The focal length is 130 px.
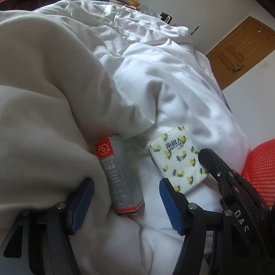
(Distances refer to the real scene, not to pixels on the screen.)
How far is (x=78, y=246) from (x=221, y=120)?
9.89 inches

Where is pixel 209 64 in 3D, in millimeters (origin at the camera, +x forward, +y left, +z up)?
(711, -514, 516)

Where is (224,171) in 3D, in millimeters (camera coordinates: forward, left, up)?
(106, -89, -32)

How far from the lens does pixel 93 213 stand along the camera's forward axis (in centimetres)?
9.8

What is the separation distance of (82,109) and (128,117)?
5.6 centimetres

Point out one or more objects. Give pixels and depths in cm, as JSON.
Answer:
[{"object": "grey glue box", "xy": [121, 176], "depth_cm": 13.1}, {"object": "lemon-print tissue pack", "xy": [179, 160], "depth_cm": 13.9}, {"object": "white bed", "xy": [182, 88], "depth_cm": 18.3}]

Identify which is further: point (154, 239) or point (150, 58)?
point (150, 58)

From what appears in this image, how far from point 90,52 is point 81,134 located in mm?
90

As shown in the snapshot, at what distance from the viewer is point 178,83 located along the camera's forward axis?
0.182 meters

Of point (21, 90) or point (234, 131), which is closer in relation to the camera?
point (21, 90)

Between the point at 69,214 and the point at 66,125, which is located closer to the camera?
the point at 69,214

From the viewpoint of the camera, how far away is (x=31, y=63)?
6.8 cm

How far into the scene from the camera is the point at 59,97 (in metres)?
0.100

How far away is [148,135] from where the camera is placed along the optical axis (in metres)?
0.183

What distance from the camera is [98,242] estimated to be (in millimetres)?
84

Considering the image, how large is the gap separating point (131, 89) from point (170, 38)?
525mm

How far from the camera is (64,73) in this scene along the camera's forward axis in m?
0.095

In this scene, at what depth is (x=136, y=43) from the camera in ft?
1.229
